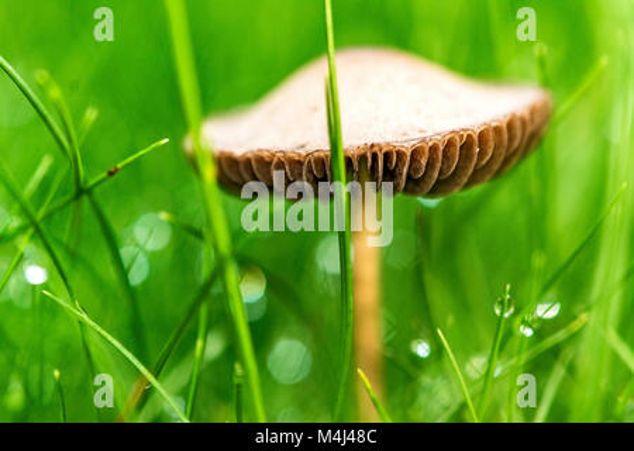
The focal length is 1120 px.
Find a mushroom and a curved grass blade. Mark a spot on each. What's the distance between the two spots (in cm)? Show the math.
Mushroom: pixel (381, 144), depth ~ 7.7 cm
Curved grass blade: pixel (166, 351), depth ~ 7.9 cm
Gap in the image plane ~ 2.1 cm
Depth gap = 7.9 - 7.7 = 0.2 cm
Straight-line distance = sqrt(gap in the image plane**2 + depth gap**2) = sqrt(2.1**2 + 0.2**2) = 2.1 cm
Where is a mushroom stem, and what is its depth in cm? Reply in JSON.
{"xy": [367, 306], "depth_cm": 9.2}
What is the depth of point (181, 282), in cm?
10.8
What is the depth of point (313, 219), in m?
0.119
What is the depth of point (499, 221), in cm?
11.6
